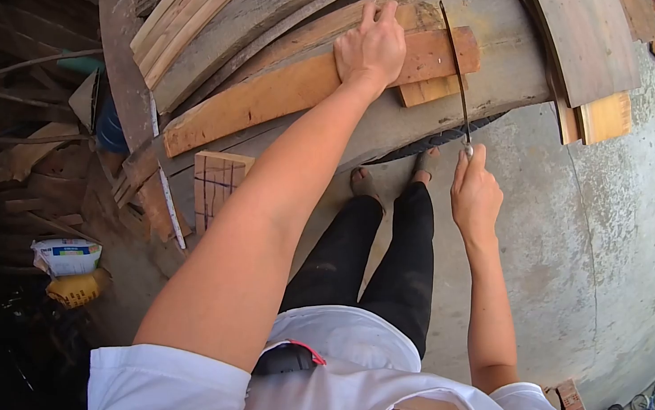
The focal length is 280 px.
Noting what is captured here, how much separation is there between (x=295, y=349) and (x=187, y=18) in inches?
21.41

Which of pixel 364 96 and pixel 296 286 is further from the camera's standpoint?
pixel 296 286

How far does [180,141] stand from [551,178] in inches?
54.40

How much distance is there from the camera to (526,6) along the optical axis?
285 millimetres

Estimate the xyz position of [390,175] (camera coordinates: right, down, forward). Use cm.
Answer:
(25.7, -12.0, 110.8)

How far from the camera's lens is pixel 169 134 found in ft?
1.484

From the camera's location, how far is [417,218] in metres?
0.731

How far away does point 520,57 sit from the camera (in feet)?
1.089

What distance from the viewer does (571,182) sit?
912 millimetres

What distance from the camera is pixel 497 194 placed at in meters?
0.332

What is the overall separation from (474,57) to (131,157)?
2.445ft

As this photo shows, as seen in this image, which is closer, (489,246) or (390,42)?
(390,42)

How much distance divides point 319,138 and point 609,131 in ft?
1.818

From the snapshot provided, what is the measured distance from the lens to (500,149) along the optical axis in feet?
3.151

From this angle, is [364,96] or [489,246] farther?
[489,246]

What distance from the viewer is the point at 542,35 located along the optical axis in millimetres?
298

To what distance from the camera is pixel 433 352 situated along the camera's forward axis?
1.523m

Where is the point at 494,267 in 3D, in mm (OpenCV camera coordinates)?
(223, 89, 317)

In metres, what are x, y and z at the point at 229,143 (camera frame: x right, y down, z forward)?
(-0.178, -0.107, 0.462)

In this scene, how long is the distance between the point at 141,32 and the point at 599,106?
921mm

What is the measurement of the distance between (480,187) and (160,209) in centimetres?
65.5
